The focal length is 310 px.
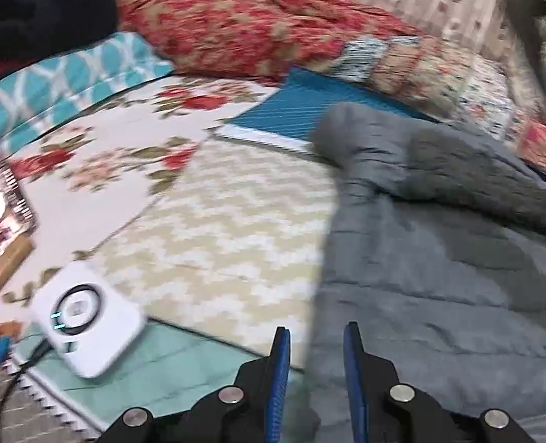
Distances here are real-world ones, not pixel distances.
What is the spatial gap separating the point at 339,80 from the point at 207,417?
681 millimetres

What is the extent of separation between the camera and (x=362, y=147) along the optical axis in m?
0.321

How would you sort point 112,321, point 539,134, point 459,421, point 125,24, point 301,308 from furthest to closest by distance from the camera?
point 125,24 > point 539,134 > point 301,308 > point 112,321 > point 459,421

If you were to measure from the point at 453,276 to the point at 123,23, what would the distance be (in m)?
0.870

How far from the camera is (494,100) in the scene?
541 millimetres

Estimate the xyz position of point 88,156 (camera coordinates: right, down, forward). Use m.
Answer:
(-0.248, -0.092, 0.363)

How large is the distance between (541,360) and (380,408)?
0.652ft

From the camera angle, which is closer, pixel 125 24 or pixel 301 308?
pixel 301 308

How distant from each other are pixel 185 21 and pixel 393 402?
828mm

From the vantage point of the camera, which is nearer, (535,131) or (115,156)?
(115,156)

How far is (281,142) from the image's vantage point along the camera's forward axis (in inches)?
16.90

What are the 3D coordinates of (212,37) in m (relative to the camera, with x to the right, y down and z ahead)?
(-0.152, -0.429, 0.631)

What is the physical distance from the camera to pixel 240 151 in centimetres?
39.4

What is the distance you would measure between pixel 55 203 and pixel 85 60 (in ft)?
1.189

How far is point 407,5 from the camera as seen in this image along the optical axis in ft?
3.058

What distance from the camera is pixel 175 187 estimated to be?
31.6 centimetres

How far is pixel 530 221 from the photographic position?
0.952 ft

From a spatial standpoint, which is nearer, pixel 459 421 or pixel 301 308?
pixel 459 421

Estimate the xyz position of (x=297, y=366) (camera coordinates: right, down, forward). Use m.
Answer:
(0.013, 0.084, 0.167)

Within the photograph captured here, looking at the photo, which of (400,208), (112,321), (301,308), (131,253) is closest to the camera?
(112,321)

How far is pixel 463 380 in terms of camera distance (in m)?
0.150

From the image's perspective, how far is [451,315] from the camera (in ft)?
0.626

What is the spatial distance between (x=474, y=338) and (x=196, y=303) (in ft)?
0.636
